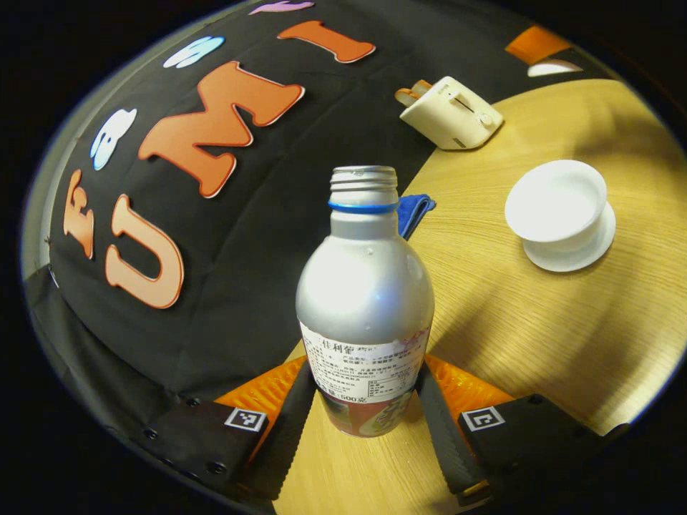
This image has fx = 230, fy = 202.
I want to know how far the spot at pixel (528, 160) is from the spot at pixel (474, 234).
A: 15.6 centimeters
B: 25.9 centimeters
A
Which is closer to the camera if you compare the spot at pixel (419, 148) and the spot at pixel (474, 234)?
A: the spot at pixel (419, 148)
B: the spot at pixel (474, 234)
B
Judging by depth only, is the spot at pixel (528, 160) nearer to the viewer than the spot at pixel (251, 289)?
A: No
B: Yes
B
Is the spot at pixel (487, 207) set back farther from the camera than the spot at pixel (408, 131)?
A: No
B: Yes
A
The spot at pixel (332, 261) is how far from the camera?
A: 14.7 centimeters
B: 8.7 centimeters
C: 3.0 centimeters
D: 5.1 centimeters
B
